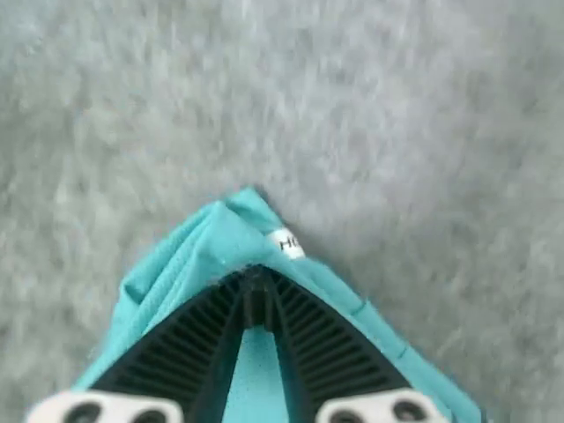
Does the gap between the lens and the white label near (286, 242) exceed 20 centimetres?
Nope.
Looking at this photo, what's the depth of the spot at pixel (189, 301)?
10.7 centimetres, roughly.
Estimate how far from the lens the spot at pixel (367, 368) is.
That's 8.8 centimetres.
the camera and the spot at pixel (84, 205) more than 4.7 centimetres apart?
Yep.
I want to know how far the spot at pixel (75, 291) is from the camera.
Maybe 12.1 centimetres.
Guess how far the spot at pixel (473, 182) is from the lens.
I'd estimate 12.7 centimetres.
Please report the distance between the lens and the spot at pixel (164, 288).
About 11.6 centimetres.
How far off is the spot at pixel (472, 244) from whoever took this picture?
Estimated at 13.1 centimetres.
